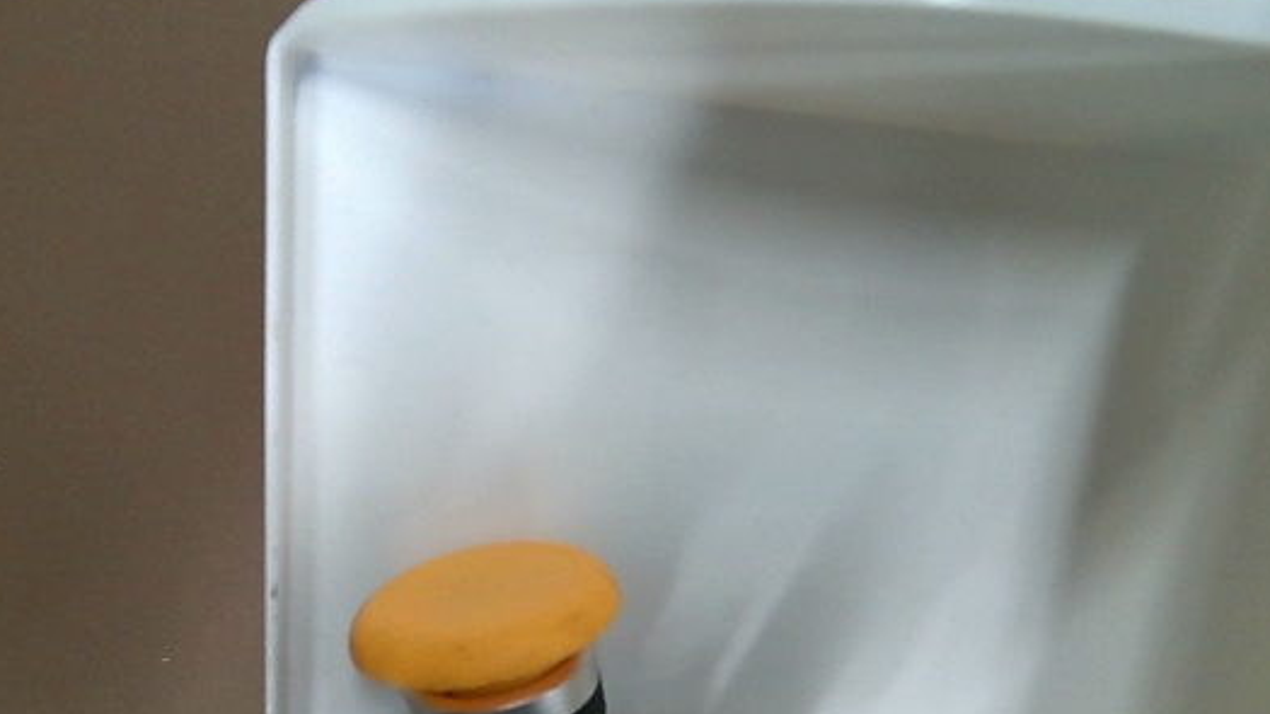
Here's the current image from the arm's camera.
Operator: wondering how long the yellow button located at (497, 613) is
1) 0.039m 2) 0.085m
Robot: 1) 0.039m
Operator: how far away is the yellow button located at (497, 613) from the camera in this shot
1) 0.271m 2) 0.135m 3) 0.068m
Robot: 2) 0.135m
